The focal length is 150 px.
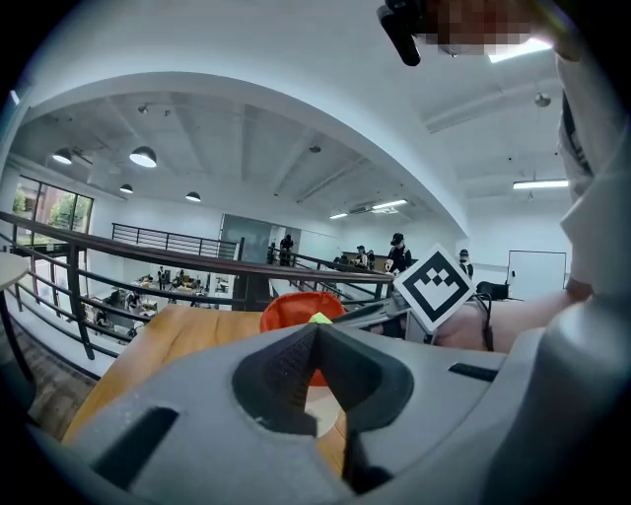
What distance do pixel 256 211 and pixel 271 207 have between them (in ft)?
2.258

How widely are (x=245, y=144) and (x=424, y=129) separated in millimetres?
4060

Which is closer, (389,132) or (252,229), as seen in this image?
(389,132)

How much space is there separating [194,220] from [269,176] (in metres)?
3.652

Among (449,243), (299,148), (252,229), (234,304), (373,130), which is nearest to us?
(234,304)

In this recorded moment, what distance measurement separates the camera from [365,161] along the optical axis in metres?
3.231

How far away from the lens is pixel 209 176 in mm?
4978

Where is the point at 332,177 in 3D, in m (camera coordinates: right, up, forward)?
(0.540, 2.206, 4.219)

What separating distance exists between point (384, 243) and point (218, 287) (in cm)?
702.4

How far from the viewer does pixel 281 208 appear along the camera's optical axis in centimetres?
664.5

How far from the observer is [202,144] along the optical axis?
10.125ft

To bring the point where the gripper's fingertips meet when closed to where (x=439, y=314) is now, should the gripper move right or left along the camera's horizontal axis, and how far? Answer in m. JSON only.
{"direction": "right", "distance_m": 0.117}

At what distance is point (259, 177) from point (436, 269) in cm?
617.7

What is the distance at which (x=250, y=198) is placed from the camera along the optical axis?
19.724 feet

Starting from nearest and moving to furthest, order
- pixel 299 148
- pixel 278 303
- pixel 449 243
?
pixel 278 303, pixel 299 148, pixel 449 243

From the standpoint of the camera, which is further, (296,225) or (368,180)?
(296,225)

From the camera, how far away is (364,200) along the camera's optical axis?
5.502 meters

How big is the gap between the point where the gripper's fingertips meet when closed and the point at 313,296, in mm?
225

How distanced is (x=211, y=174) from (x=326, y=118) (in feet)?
20.149

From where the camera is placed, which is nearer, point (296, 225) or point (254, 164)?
point (254, 164)

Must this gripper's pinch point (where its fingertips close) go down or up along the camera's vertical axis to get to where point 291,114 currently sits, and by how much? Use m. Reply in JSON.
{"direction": "up", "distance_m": 1.139}

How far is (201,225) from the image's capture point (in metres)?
5.332

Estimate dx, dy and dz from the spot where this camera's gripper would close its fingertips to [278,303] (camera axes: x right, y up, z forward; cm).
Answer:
(-8.0, -5.3, 17.3)

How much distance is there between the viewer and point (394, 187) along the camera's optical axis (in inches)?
158.23

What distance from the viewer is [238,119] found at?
2391 mm

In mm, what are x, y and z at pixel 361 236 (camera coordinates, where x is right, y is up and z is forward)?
(2080, 623, 6490)

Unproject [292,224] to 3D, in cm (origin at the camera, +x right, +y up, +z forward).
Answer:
(-103.6, 118.9, 677.5)
